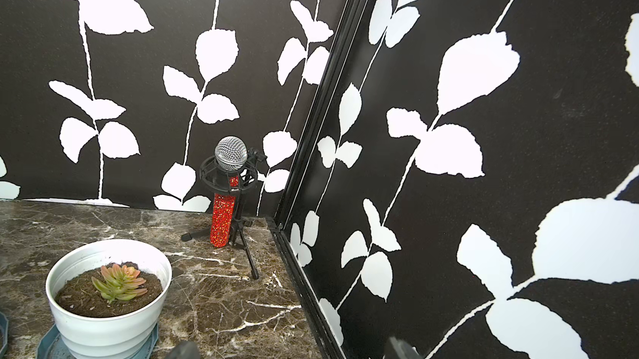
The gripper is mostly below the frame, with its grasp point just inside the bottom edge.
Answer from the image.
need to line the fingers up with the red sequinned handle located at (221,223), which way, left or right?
Left!
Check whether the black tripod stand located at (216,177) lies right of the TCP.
no
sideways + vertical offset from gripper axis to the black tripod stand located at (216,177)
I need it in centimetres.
Move the gripper 12.3 cm left and 6.7 cm down.
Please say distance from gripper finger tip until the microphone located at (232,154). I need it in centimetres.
My estimate: 34.9 cm.
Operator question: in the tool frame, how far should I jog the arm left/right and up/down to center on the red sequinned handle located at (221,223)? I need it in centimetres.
It's 13.5 cm left and 17.0 cm down.
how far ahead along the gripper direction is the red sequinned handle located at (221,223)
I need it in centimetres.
Roughly 37.3 cm ahead of the tips.
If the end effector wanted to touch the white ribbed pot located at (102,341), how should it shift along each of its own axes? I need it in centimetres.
Using the gripper's own axes, the move from the fingertips to the white ribbed pot located at (102,341) is 21.3 cm left, 17.2 cm down and 13.1 cm forward.
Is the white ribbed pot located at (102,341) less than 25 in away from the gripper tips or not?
yes
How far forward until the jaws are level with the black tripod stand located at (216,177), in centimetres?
Close to 33.9 cm.
